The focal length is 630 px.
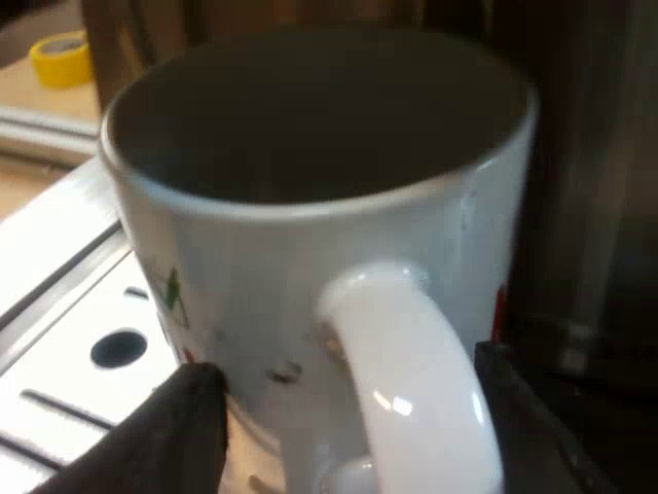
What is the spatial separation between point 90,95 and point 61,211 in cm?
24.8

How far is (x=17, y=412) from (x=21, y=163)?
0.820 feet

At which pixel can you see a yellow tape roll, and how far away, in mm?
(60, 57), 518 mm

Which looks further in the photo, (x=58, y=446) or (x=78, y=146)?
(x=78, y=146)

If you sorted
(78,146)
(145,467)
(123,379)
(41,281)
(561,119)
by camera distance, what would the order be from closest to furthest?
(145,467)
(561,119)
(123,379)
(41,281)
(78,146)

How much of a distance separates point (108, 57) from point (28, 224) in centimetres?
11.0

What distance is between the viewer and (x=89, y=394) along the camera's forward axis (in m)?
0.20

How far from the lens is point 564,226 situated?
7.15 inches

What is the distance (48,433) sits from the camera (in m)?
0.19

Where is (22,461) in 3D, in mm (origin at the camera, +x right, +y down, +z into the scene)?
(-91, 59, 182)

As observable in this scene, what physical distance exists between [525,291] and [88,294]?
15.8cm

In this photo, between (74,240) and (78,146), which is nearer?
(74,240)

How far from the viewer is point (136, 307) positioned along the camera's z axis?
9.03 inches

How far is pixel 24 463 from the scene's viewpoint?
18.2cm

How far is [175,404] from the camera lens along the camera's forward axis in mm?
98

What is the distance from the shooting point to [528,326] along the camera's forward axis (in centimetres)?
20.8

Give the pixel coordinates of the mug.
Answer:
(308, 205)

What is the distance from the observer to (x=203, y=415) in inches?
4.16

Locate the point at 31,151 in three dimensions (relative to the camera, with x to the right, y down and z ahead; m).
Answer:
(-0.190, -0.066, 0.392)
